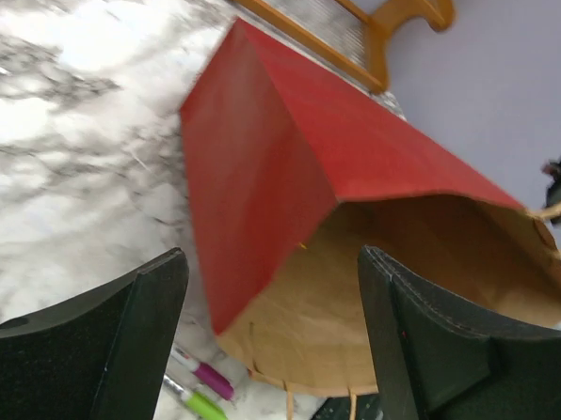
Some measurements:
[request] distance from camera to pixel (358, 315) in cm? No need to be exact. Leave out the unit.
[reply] 40
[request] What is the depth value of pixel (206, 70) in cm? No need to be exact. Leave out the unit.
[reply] 35
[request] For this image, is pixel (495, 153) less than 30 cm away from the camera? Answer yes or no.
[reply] no
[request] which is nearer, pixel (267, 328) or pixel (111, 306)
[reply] pixel (111, 306)
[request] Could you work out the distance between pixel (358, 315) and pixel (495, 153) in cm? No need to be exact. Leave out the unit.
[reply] 50
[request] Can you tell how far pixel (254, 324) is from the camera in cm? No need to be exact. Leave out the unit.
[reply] 32
